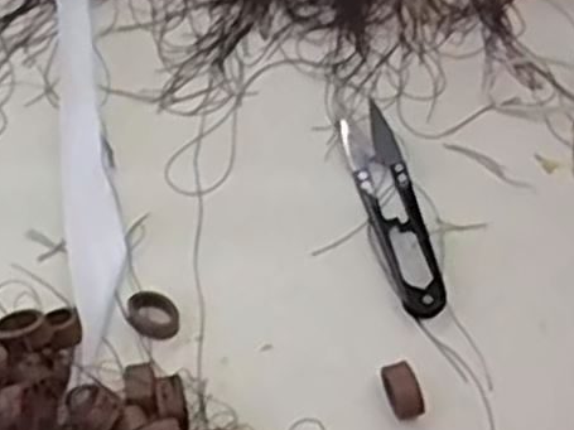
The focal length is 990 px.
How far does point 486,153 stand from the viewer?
42.9 centimetres

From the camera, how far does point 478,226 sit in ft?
1.337

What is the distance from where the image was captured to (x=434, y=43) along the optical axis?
18.02 inches

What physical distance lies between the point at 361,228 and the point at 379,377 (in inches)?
2.52

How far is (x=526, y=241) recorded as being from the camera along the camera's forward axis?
0.405 meters

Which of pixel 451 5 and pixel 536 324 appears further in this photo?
pixel 451 5

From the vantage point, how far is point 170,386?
1.174 feet

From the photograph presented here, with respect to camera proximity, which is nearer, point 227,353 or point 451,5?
point 227,353

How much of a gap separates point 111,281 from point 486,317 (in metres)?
0.148

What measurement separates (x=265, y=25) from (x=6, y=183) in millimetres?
140

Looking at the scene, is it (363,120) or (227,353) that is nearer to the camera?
(227,353)

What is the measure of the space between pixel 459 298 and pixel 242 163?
10.7cm

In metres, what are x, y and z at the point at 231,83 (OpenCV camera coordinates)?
(-0.025, -0.059, 0.446)

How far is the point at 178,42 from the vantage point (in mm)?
455

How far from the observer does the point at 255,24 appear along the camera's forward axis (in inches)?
18.12

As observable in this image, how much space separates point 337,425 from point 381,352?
1.34 inches

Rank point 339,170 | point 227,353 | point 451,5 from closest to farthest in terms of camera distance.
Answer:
point 227,353 < point 339,170 < point 451,5

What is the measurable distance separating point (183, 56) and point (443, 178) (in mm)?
131

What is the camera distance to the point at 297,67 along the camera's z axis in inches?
17.77

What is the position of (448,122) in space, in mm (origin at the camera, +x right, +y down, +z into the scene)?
(71, -40, 435)

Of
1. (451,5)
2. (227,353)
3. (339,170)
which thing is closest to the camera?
(227,353)

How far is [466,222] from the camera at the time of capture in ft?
1.338

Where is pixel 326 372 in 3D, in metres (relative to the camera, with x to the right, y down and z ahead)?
(0.015, 0.060, 0.377)
